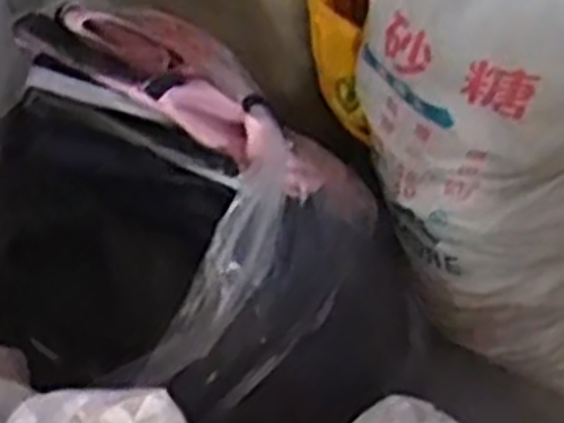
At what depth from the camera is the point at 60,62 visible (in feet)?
4.543

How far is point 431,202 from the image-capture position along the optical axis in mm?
1680

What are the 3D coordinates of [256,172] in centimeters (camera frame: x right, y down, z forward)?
(-3.4, -5.4, 137.2)

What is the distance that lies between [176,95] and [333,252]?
425mm

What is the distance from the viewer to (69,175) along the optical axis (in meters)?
1.372

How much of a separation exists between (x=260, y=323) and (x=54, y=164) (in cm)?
35.6

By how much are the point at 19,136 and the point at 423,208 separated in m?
0.686

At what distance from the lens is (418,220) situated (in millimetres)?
1747

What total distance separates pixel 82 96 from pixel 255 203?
0.918 feet

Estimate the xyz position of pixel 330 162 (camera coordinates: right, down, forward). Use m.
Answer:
(0.082, -0.083, 1.699)

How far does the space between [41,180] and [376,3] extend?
1.981 feet

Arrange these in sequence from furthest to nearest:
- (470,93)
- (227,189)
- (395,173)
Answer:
(395,173)
(470,93)
(227,189)

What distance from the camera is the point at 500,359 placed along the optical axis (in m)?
2.008

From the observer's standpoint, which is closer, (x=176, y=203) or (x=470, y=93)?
(x=176, y=203)

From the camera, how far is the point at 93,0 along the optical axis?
1.690 m

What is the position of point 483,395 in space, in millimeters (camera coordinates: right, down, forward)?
(409, 373, 2076)

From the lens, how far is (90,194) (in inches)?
54.06

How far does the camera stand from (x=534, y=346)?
1.974 m

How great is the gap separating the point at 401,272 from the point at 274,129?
61.7cm

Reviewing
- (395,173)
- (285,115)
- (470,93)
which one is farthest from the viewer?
(285,115)

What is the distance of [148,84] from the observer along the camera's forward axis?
1.260 meters

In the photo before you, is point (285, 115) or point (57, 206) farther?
point (285, 115)

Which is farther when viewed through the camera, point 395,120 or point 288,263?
point 395,120
